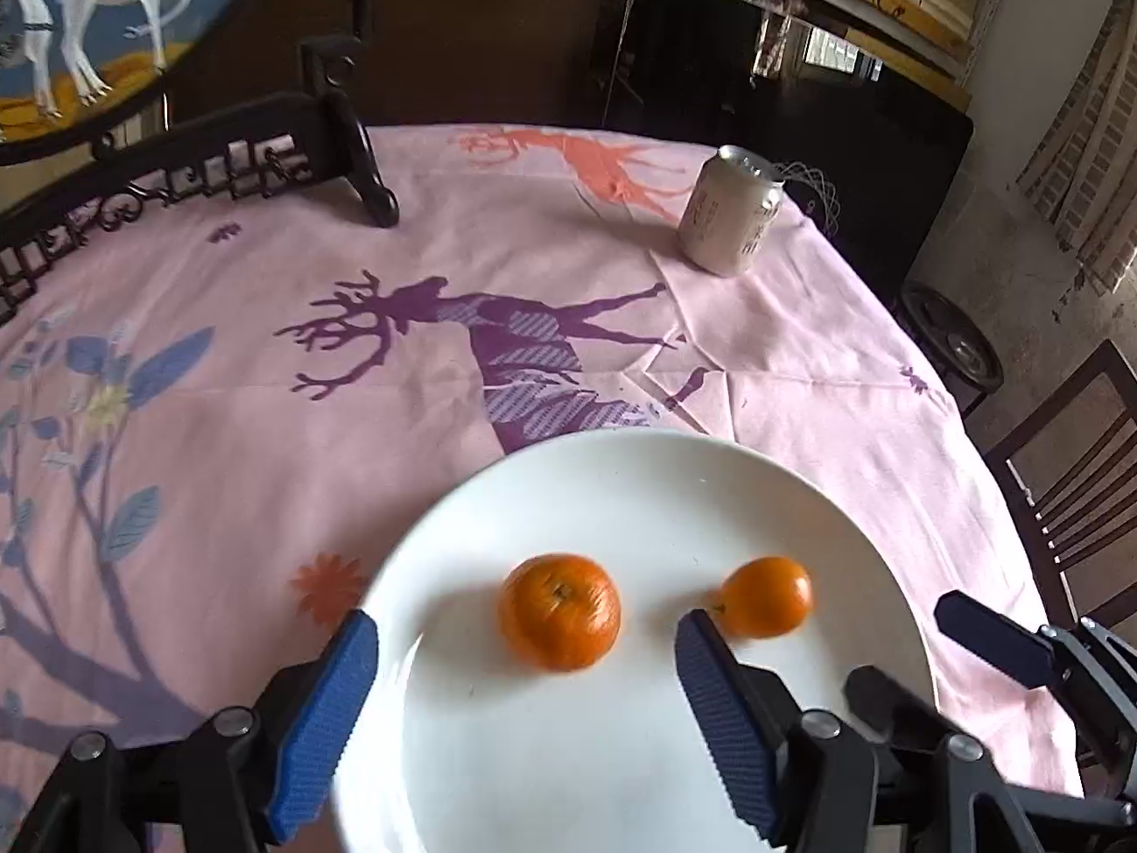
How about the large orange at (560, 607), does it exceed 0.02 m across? yes
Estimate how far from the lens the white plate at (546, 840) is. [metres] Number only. 0.165
